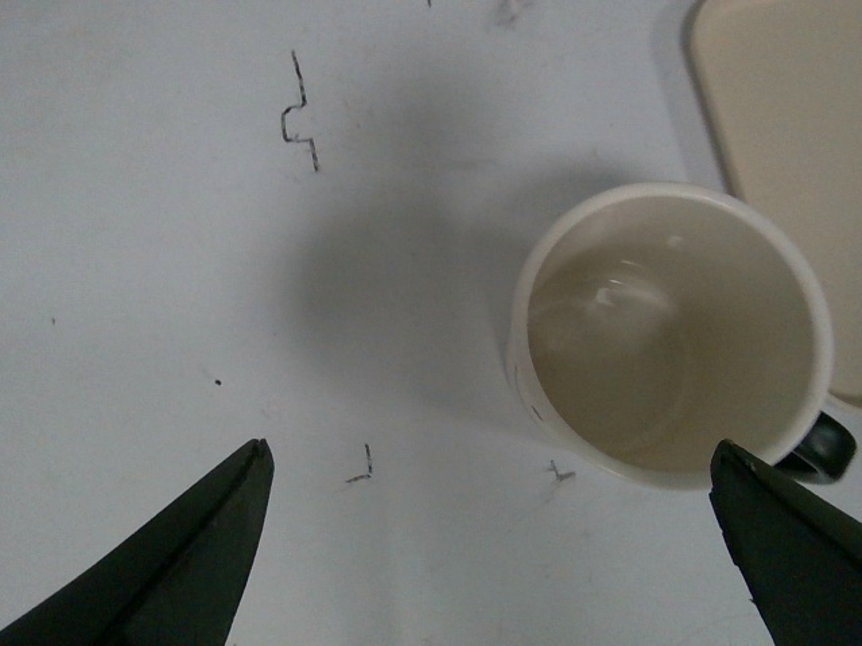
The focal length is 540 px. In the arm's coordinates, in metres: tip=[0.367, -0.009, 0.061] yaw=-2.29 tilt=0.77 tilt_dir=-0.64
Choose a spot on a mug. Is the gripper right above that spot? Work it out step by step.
Mug: pixel (671, 330)
Where the gripper would land: (469, 455)
Gap right in the picture ≈ 0.093 m
Gap up in the picture ≈ 0.058 m
Picture right, in the arm's axes = (cos(yaw), sin(yaw)) = (cos(-2.29), sin(-2.29)) = (-0.659, -0.752)
Picture up, in the arm's axes = (-sin(yaw), cos(yaw)) = (0.752, -0.659)
Move = gap right × picture right + gap up × picture up = 0.093 × (-0.659, -0.752) + 0.058 × (0.752, -0.659) = (-0.018, -0.108) m
New position = tip + move = (0.367, -0.009) + (-0.018, -0.108) = (0.349, -0.117) m
Length of the move = √((-0.018)² + (-0.108)²) = 0.109 m
Lined up (within 0.02 m)? 0.109 ≥ 0.02, so no
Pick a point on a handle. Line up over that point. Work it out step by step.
Handle: pixel (822, 458)
Where the gripper would land: (469, 455)
Gap right in the picture ≈ 0.115 m
Gap up in the picture ≈ -0.001 m
Picture right, in the arm's axes = (cos(yaw), sin(yaw)) = (cos(-2.29), sin(-2.29)) = (-0.659, -0.752)
Picture up, in the arm's axes = (-sin(yaw), cos(yaw)) = (0.752, -0.659)
Move = gap right × picture right + gap up × picture up = 0.115 × (-0.659, -0.752) + (-0.001) × (0.752, -0.659) = (-0.077, -0.086) m
New position = tip + move = (0.367, -0.009) + (-0.077, -0.086) = (0.290, -0.095) m
Length of the move = √((-0.077)² + (-0.086)²) = 0.115 m
Lined up already (within 0.02 m)? 0.115 ≥ 0.02, so no
